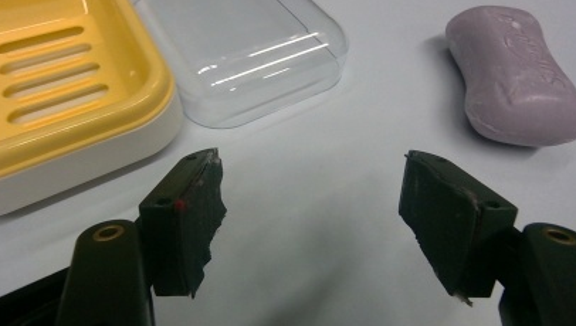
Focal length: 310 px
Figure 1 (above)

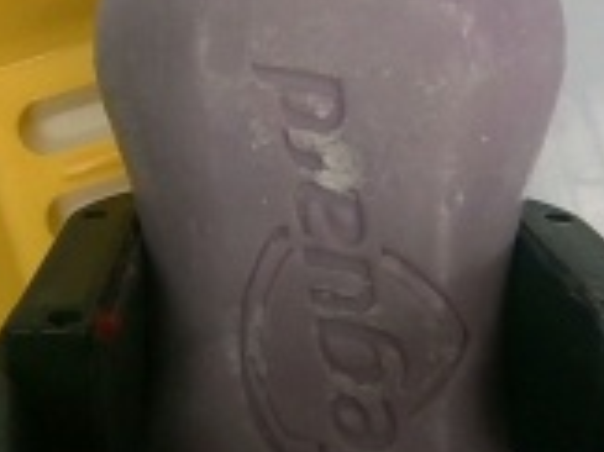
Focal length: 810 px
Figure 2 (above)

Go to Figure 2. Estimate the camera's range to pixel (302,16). roughly 73 mm
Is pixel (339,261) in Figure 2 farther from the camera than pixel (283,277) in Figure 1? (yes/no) no
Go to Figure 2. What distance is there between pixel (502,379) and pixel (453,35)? roughly 36 mm
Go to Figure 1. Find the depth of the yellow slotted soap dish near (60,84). roughly 147 mm
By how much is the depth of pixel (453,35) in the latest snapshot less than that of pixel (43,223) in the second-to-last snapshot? 45 mm
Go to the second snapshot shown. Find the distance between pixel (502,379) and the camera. roughly 86 mm
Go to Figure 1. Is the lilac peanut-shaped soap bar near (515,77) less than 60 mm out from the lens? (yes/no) no
